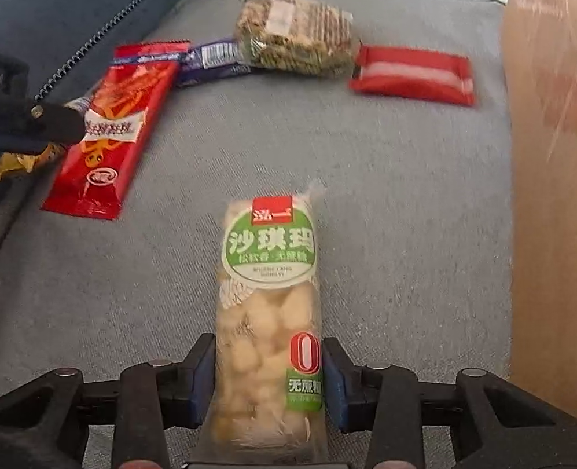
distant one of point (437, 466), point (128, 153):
point (128, 153)
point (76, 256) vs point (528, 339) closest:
point (528, 339)
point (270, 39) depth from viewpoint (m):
0.252
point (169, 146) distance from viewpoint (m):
0.262
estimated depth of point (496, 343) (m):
0.168
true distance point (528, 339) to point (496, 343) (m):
0.023
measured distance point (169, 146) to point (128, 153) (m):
0.028
